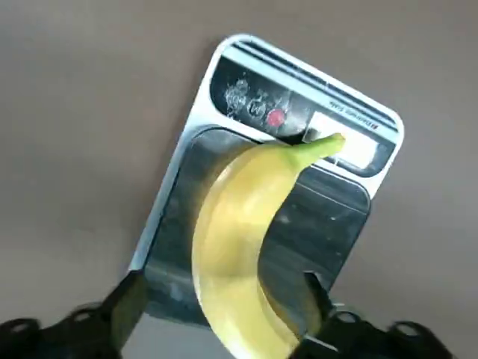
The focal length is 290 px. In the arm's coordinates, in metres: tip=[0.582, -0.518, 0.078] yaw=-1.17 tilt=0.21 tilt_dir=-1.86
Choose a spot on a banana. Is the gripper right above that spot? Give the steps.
Banana: pixel (240, 247)
Going straight down, the gripper lands at: (222, 265)
Gap right in the image ≈ 0.011 m
Gap up in the image ≈ 0.010 m
Image right, in the arm's axes = (cos(yaw), sin(yaw)) = (cos(-1.17), sin(-1.17)) = (0.390, -0.921)
Image up, in the arm's axes = (-sin(yaw), cos(yaw)) = (0.921, 0.390)
Move = gap right × image right + gap up × image up = 0.011 × (0.390, -0.921) + 0.010 × (0.921, 0.390) = (0.014, -0.006) m
New position = tip + move = (0.582, -0.518) + (0.014, -0.006) = (0.596, -0.524) m
Distance to move = √(0.014² + (-0.006)²) = 0.015 m
Lined up (within 0.02 m)? 0.015 < 0.02, so yes
